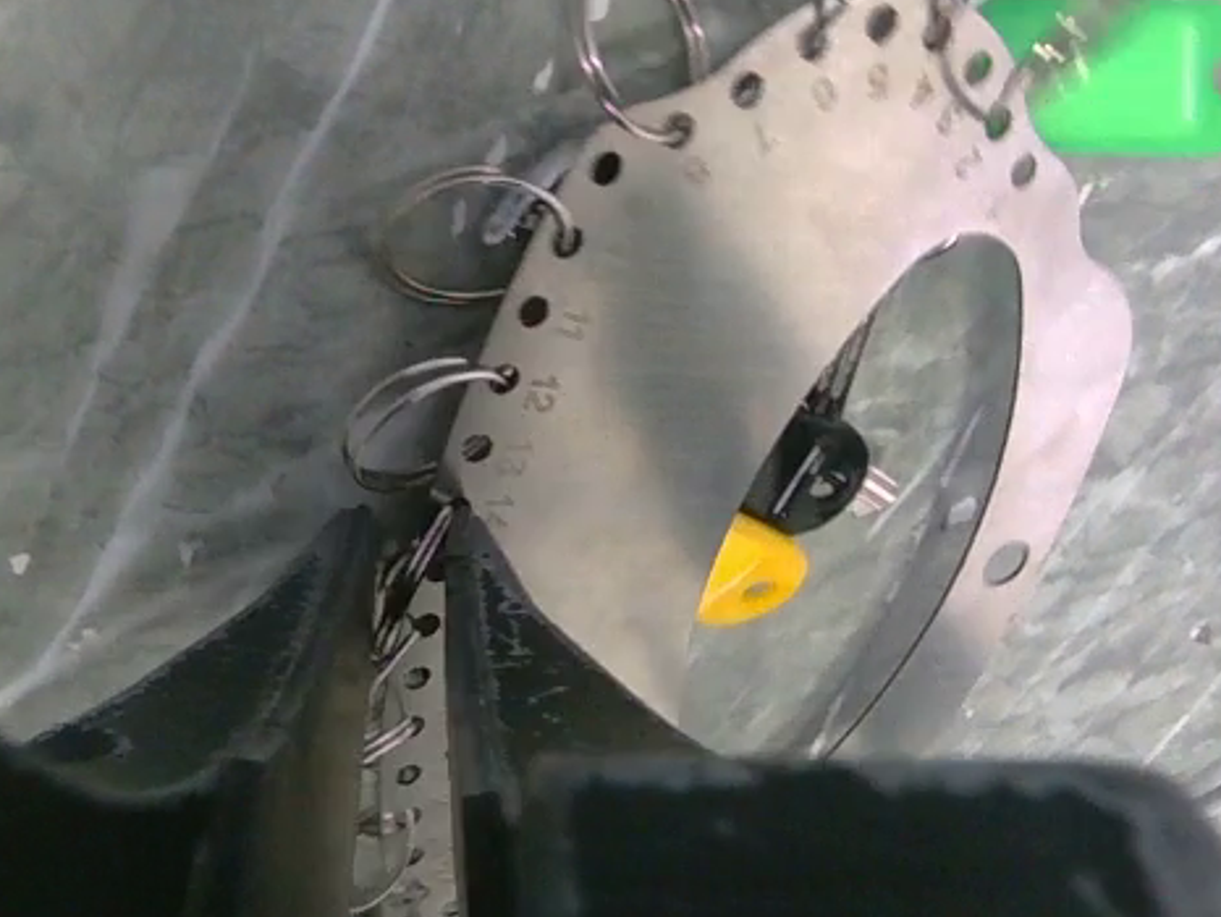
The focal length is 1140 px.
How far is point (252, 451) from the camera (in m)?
0.142
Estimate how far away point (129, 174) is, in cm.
12.1
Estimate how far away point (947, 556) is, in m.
0.210
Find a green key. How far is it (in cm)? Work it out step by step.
Position in the image: (1156, 85)
Endpoints: (1124, 155), (1127, 1)
Apparent span = √((1127 − 1124)² + (155 − 1)²) = 154 px
Physical span ≈ 2.1 cm
Distance = focal length × physical span ÷ apparent span = 1140 × 2.1 ÷ 154 = 15.5 cm
